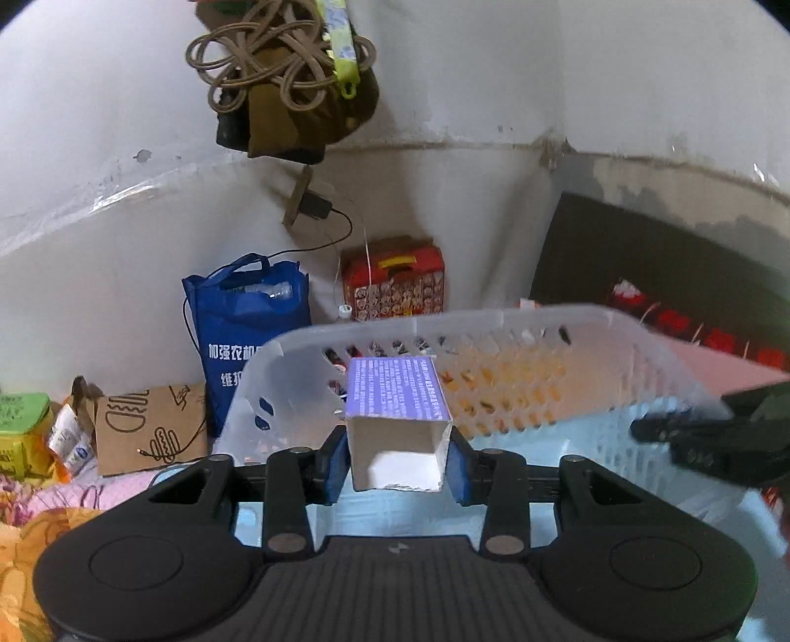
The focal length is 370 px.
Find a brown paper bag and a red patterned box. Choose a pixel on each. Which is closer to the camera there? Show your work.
Brown paper bag: pixel (148, 425), depth ≈ 70.9 cm
Red patterned box: pixel (395, 282), depth ≈ 91.2 cm
Comparison: 70.9 < 91.2
Closer to the camera: brown paper bag
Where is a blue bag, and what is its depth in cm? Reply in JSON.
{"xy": [247, 326], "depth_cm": 67.9}
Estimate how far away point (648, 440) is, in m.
0.20
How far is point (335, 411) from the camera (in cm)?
27.9
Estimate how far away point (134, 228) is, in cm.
59.4
